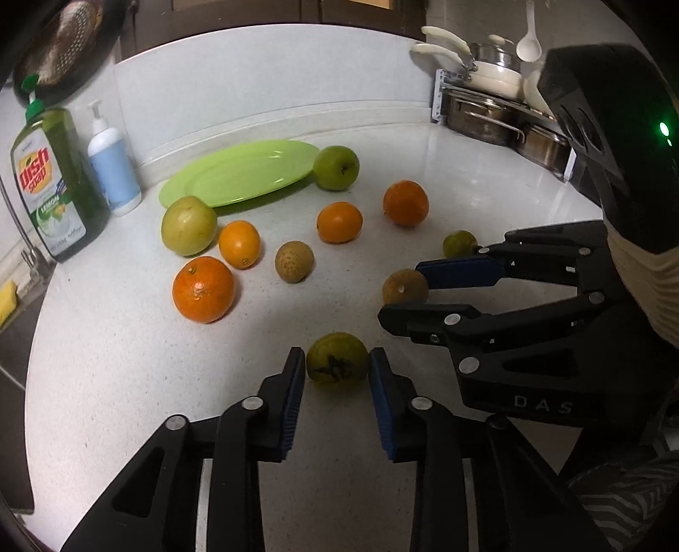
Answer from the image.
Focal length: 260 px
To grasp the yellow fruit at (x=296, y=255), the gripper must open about 2.7 cm.
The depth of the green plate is 31.8 cm.
